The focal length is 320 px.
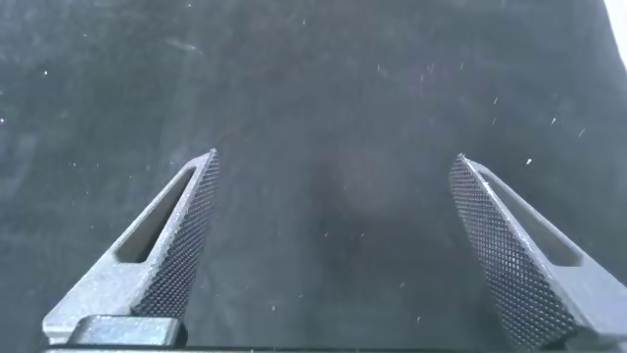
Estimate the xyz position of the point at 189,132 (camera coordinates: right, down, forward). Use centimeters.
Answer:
(-8.4, -3.2, 21.8)

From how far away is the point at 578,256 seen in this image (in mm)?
82

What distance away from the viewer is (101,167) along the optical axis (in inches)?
8.11

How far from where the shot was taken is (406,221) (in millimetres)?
203

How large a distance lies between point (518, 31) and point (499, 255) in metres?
0.252

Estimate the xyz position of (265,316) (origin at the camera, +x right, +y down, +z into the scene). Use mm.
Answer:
(-26, 77, 180)

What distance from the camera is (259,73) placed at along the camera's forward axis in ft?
0.782

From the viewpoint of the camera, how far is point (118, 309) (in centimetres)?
6.9

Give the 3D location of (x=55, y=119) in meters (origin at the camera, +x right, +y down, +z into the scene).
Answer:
(-0.177, -0.042, 0.217)

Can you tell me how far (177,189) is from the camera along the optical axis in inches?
4.11

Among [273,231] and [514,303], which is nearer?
[514,303]

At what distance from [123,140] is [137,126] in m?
0.013

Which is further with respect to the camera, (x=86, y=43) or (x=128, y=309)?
(x=86, y=43)

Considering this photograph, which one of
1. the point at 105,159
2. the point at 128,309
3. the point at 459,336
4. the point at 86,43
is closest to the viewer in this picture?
the point at 128,309

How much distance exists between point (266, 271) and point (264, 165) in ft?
0.224

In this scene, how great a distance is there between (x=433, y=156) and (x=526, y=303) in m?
0.148

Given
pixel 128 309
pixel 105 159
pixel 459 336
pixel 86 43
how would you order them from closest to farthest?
pixel 128 309 → pixel 459 336 → pixel 105 159 → pixel 86 43

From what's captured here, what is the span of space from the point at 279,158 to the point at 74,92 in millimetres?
156

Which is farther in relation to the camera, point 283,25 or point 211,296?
point 283,25

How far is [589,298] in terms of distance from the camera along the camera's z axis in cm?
7.1

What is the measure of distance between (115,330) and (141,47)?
9.43 inches

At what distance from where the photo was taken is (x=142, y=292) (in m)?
0.073

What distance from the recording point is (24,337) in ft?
0.560
